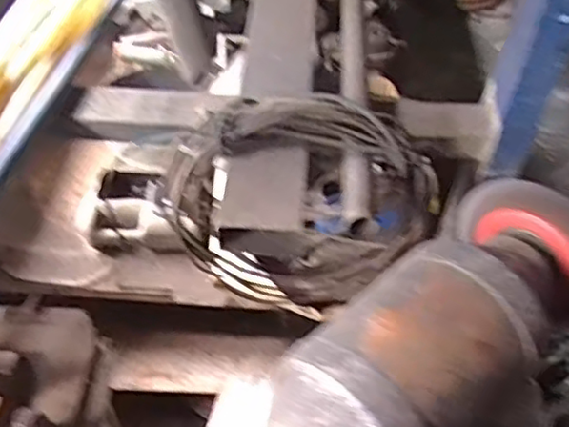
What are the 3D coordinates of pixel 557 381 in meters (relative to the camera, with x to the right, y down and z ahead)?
(0.670, 0.413, 1.568)

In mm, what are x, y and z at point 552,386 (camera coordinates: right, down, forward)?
(651, 421, 1552)

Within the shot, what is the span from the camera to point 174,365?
1517mm

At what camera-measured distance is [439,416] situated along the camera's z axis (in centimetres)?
38.3

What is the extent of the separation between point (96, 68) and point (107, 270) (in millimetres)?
762

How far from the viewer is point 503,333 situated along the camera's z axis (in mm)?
422

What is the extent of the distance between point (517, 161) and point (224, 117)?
1.367 ft

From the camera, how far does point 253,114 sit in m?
0.807

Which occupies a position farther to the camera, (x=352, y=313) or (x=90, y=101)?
(x=90, y=101)

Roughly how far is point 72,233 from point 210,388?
18.51 inches

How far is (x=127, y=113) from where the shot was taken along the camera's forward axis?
929 millimetres

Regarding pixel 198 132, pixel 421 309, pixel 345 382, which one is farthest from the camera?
pixel 198 132

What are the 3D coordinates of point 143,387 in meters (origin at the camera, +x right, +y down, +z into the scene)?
(-0.311, 0.385, 1.421)

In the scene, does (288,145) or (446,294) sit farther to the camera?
(288,145)

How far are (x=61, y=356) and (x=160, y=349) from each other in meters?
0.829

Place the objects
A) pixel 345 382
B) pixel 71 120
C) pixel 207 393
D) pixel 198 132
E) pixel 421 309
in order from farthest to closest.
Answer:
pixel 207 393 → pixel 71 120 → pixel 198 132 → pixel 421 309 → pixel 345 382

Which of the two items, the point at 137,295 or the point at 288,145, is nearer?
the point at 288,145

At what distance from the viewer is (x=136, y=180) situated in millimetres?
1559

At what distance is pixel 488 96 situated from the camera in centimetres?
95.4

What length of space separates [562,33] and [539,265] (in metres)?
0.403

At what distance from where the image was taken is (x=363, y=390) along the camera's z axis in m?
0.377

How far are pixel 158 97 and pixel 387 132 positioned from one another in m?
0.340

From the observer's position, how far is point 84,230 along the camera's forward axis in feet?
4.662
